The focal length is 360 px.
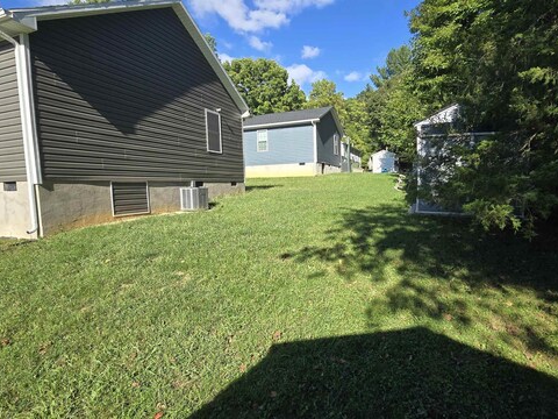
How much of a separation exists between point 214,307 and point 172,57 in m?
8.69

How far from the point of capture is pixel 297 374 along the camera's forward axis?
2.77 meters

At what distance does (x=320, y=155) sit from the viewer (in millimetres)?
22654

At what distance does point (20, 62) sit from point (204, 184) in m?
5.78

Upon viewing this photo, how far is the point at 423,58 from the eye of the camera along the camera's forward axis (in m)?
15.8

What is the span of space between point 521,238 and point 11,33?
9.22 metres

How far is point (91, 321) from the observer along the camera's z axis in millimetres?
3482

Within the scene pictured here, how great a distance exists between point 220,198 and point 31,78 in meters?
6.15

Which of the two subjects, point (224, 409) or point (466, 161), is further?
point (466, 161)

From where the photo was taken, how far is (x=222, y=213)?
28.1 ft

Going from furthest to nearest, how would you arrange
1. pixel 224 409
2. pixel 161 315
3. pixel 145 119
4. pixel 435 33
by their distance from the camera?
pixel 435 33 → pixel 145 119 → pixel 161 315 → pixel 224 409

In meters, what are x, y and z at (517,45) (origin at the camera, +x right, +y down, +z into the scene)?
(2.57, -1.75, 3.72)

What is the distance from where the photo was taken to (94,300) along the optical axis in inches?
153

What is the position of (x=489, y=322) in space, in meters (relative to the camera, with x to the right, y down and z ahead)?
(2.10, 1.12, 3.45)

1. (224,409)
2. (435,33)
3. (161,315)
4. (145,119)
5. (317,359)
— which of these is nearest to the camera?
(224,409)

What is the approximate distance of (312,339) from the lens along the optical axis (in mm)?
3193

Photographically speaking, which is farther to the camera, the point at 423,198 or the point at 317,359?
the point at 423,198

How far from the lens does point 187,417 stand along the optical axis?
7.90 feet

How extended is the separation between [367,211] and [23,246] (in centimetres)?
666

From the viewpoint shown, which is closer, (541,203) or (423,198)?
(541,203)

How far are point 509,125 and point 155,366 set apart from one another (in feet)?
15.2

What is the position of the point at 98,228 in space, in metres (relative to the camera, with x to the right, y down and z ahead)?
(-3.44, 0.37, 6.99)

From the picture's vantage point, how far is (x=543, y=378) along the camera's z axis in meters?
2.74
